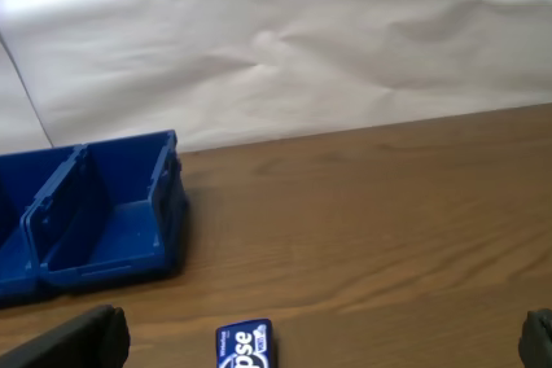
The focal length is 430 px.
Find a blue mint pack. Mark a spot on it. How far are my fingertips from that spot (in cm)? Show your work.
Where the fingertips would meet: at (329, 309), depth ≈ 9.9 cm
Blue mint pack: at (245, 351), depth ≈ 27.5 cm
Forward = object depth − fingertip depth = 27.5 − 9.9 = 17.6 cm
Right of the fingertips ≈ -5.4 cm
Down from the fingertips ≈ 8.2 cm
Distance = √(forward² + right² + down²) = √(17.6² + (-5.4)² + 8.2²) = 20.2 cm
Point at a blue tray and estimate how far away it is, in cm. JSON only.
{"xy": [61, 215], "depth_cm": 37.3}
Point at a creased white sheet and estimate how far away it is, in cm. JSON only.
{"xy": [236, 43], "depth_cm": 53.9}
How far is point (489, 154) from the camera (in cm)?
53.7
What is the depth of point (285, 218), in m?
0.445
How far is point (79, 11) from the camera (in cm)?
48.9
